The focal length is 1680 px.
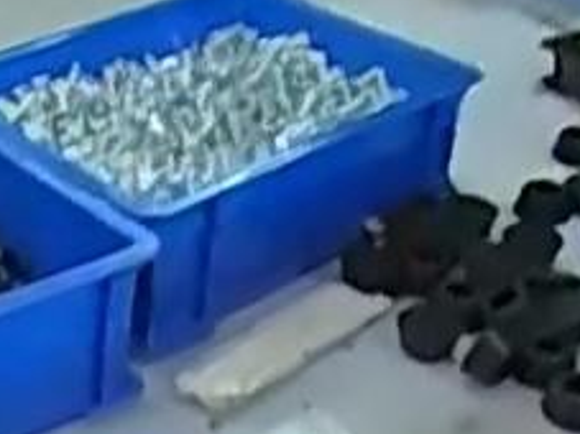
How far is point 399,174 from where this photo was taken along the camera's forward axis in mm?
692

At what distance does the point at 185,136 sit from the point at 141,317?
0.392 feet

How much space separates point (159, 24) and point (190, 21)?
20 millimetres

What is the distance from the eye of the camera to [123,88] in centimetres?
72.4

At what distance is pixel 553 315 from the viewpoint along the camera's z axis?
2.099ft

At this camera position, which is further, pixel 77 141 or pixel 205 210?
pixel 77 141

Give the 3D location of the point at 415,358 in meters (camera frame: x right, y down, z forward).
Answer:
(0.047, 0.053, 0.632)

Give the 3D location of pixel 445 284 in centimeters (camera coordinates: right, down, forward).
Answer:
(6.1, 2.6, 66.2)

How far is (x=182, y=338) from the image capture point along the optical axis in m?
0.64

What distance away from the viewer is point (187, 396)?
1.932ft

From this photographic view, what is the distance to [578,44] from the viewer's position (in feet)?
2.81

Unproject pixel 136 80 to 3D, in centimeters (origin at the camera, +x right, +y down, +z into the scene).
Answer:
(-6.7, -6.0, 73.0)

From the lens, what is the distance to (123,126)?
2.303 ft

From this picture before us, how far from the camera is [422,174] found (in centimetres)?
70.1

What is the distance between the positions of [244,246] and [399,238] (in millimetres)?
84

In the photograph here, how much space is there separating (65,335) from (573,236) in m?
0.25

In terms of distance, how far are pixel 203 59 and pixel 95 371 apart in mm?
217

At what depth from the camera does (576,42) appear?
0.86 m

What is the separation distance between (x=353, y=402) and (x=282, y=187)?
0.09 m
